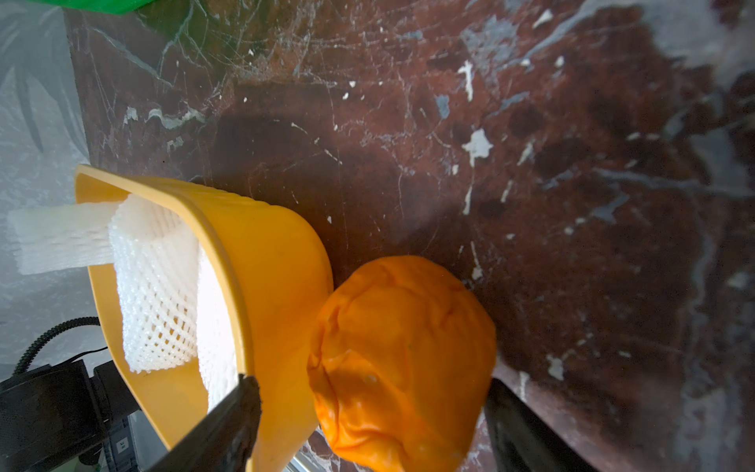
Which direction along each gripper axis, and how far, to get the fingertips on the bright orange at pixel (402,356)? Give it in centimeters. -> 0.9 cm to the right, 2.5 cm up, 0.8 cm back
